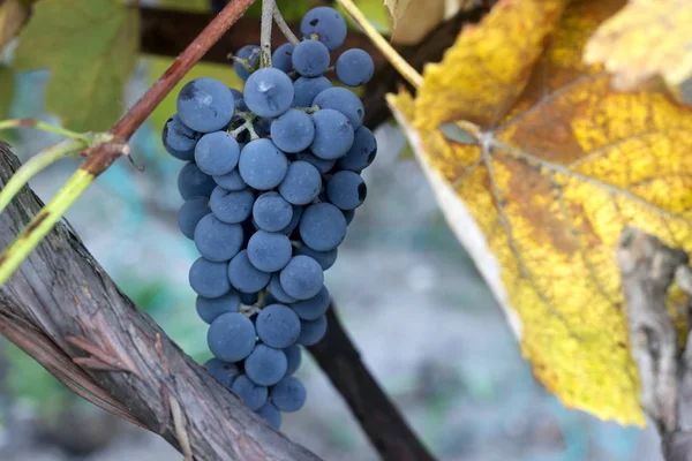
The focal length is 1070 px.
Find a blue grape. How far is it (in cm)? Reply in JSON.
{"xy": [205, 105], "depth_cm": 29.8}
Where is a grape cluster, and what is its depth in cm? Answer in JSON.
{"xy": [270, 204], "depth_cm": 31.0}
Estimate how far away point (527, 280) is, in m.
0.31
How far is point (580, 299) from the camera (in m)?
0.31
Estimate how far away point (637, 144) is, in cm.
30.1
